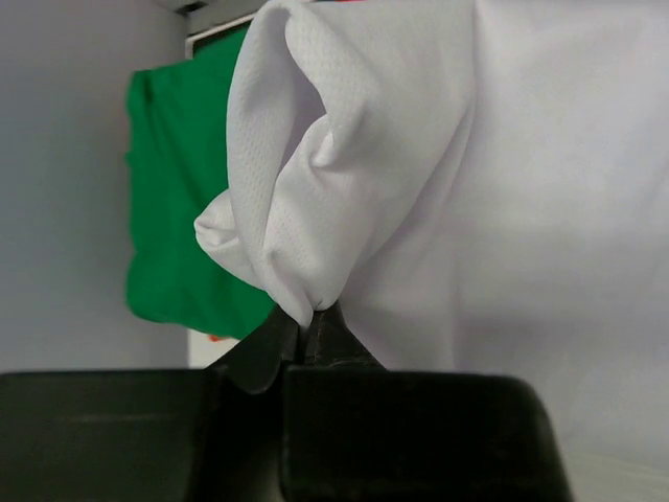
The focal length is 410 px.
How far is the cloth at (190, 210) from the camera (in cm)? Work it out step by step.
Physical size ~ 20.2 cm
Endpoints: (176, 65), (202, 331)
Size in pixels = sqrt((202 - 176)**2 + (331 - 65)**2) = 267 px
Distance = focal length * physical size / size in pixels = 410 * 20.2 / 267 = 31.0 cm
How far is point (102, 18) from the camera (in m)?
0.363
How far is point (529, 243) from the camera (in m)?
0.185
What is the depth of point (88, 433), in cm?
3.1
